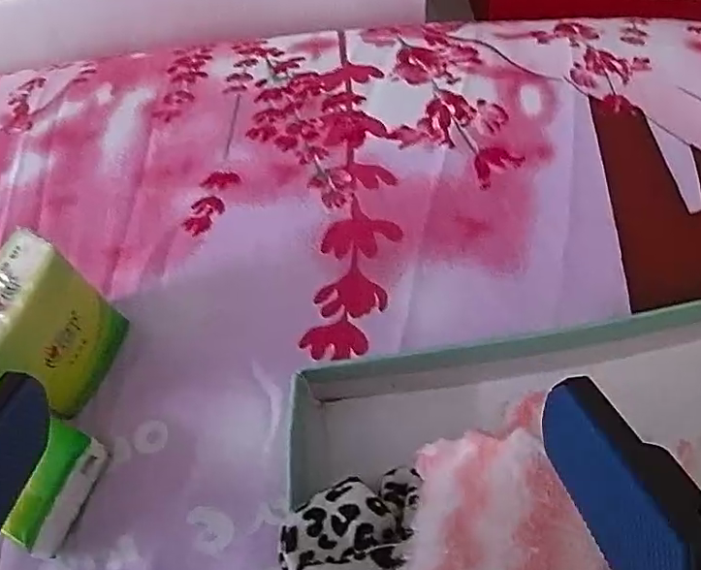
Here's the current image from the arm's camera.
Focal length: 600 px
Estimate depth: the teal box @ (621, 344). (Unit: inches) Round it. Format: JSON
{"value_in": 7}
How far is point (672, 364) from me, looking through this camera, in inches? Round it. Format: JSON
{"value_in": 7}
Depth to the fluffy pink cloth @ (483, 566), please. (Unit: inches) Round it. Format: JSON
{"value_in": 4}
